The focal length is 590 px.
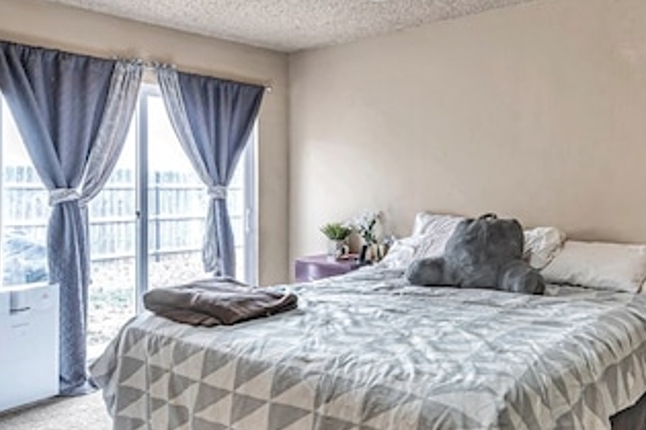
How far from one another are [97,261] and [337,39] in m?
2.32

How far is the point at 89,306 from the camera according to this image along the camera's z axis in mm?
4308

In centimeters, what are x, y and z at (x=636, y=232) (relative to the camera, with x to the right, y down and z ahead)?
(175, 10, 300)

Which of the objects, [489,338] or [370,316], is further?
[370,316]

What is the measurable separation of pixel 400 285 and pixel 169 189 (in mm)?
2248

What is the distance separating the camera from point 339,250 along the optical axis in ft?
15.0

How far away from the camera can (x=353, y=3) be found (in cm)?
364

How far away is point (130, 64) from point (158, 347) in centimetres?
246

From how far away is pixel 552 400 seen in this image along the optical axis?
5.67 ft

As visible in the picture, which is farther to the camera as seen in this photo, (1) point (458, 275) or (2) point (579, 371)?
(1) point (458, 275)

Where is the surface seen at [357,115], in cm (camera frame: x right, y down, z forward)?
(30, -78, 461)

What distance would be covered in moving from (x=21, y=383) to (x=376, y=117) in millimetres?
2731

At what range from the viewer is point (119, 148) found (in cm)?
425

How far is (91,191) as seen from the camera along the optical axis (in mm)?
4162

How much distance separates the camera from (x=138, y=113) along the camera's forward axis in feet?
14.9

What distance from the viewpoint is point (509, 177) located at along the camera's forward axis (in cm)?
363

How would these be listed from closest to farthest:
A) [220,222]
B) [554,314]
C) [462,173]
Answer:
[554,314] < [462,173] < [220,222]

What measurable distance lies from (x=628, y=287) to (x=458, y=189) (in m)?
1.46

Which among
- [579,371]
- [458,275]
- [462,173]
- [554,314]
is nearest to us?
[579,371]

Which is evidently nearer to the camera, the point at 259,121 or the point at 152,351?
the point at 152,351

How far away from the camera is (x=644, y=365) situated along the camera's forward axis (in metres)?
2.30

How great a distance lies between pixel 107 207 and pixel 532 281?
9.77 ft

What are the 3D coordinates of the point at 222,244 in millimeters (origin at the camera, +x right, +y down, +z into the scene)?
(-720, 220, 4792)
